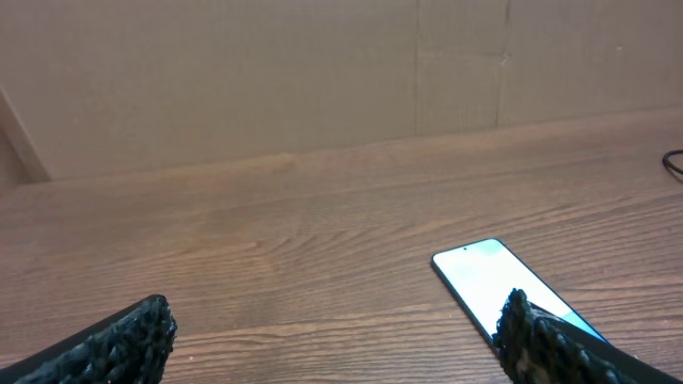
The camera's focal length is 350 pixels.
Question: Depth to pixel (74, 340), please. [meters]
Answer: 0.066 meters

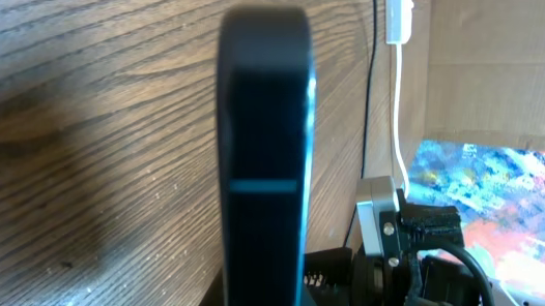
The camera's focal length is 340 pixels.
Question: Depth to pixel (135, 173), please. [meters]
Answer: 0.164 meters

